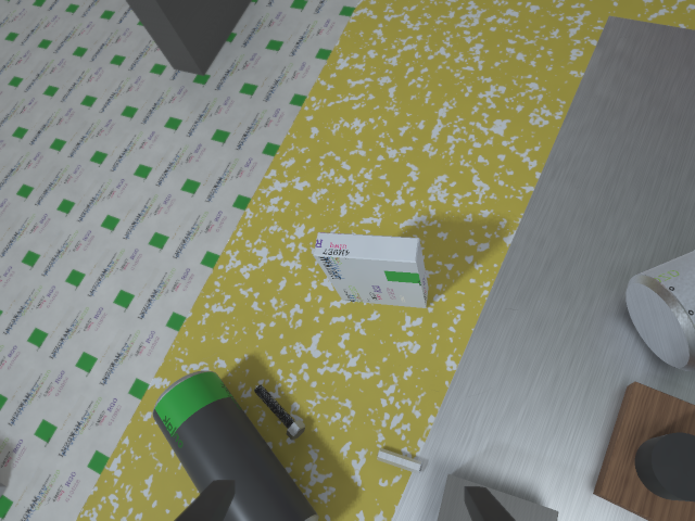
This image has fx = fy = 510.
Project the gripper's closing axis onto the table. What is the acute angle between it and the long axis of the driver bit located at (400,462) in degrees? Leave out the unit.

17

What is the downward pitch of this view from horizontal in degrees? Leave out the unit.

64

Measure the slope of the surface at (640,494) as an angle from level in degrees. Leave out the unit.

0

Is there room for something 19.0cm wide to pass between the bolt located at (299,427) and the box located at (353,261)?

nope

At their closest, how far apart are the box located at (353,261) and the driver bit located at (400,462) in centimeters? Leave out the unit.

10.6

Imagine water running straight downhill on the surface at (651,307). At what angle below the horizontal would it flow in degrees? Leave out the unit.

90

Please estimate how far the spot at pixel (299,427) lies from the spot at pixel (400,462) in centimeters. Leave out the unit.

7.6

